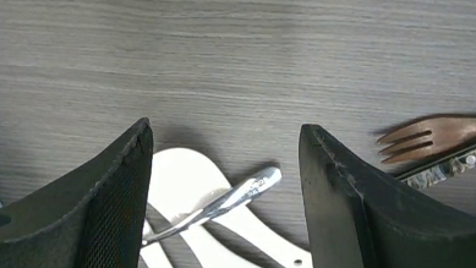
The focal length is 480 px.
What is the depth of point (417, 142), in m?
0.293
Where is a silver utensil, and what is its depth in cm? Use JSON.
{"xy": [266, 179], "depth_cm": 29.4}
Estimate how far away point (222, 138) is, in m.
0.296
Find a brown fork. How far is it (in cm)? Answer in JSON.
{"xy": [426, 137], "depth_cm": 29.1}
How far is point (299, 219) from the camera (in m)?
0.308
